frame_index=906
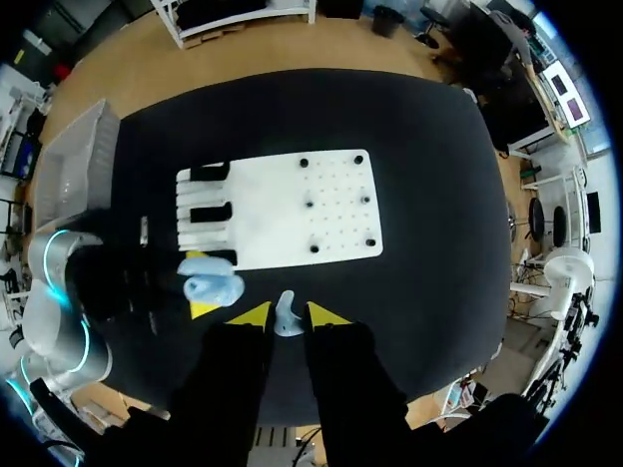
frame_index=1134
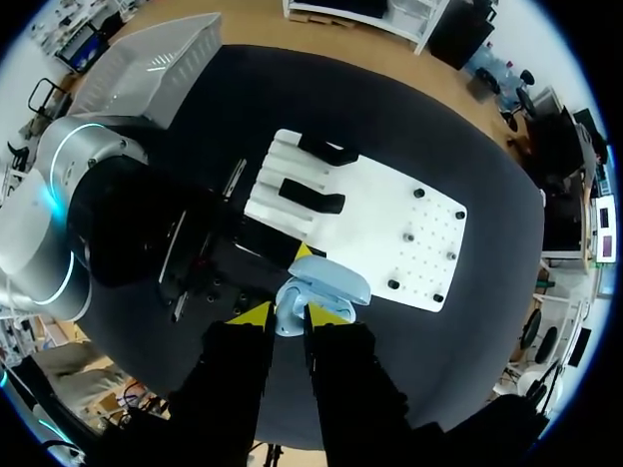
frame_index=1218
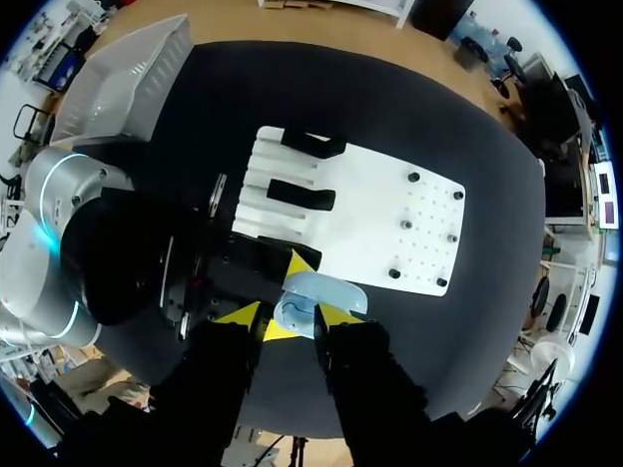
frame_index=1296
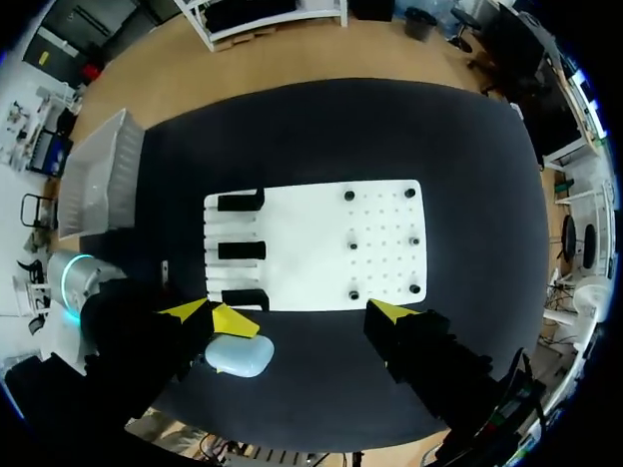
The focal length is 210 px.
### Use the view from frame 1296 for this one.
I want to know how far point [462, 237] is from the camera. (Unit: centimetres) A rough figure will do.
Roughly 25 centimeters from the viewpoint.

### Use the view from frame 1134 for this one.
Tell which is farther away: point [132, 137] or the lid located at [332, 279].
Point [132, 137] is farther.

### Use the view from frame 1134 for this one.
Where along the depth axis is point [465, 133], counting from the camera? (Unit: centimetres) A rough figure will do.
Looks like 27 centimeters.

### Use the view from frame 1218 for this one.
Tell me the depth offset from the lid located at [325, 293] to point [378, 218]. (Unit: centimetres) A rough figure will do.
Point [378, 218] is farther by 13 centimeters.

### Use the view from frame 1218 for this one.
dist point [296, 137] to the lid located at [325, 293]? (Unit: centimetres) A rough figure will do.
Straight line: 17 centimeters.

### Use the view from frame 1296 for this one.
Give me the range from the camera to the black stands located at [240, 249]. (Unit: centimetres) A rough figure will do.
Approximately 24 centimeters.

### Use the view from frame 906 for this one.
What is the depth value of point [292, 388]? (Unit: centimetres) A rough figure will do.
It's roughly 29 centimeters from the lens.

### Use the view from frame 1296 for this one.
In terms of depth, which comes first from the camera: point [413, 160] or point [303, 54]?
Point [413, 160] is in front.

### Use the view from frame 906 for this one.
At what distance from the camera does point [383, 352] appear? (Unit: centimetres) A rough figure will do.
Somewhere near 30 centimeters.

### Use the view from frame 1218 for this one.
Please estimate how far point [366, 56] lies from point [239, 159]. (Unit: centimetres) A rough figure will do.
Close to 26 centimeters.

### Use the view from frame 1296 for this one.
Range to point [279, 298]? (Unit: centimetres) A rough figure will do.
It's 26 centimeters away.

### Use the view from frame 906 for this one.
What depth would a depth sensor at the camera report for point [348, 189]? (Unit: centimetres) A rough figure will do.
That's 29 centimeters.

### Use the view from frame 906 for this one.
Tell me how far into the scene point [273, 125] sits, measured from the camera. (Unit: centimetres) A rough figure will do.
The camera is 29 centimeters from point [273, 125].

